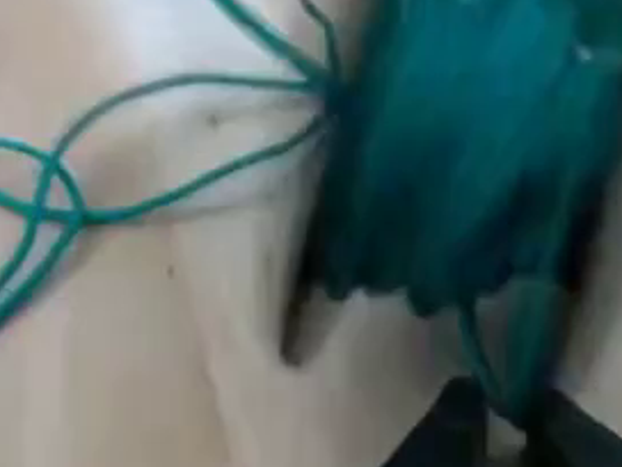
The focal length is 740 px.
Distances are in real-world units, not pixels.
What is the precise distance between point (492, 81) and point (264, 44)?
5.14 inches

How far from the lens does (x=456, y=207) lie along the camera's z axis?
4.01 inches

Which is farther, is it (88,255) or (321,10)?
(321,10)

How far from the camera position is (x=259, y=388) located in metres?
0.12

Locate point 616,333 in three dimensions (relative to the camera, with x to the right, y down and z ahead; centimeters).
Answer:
(5.0, 1.6, 11.4)

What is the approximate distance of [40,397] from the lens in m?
0.14

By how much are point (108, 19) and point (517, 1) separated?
182mm

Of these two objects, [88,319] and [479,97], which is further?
[88,319]

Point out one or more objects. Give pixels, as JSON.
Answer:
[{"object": "teal strands", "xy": [501, 353]}]

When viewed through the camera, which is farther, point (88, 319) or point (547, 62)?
point (88, 319)

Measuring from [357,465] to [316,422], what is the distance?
0.01m

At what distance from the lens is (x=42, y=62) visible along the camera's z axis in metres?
0.24

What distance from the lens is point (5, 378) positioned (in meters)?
0.14

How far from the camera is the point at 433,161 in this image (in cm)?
10.2

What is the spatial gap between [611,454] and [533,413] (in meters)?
0.02

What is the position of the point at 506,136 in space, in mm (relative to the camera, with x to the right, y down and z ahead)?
(27, -13, 99)

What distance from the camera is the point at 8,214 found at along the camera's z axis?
18.1cm

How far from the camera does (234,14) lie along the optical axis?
9.33 inches
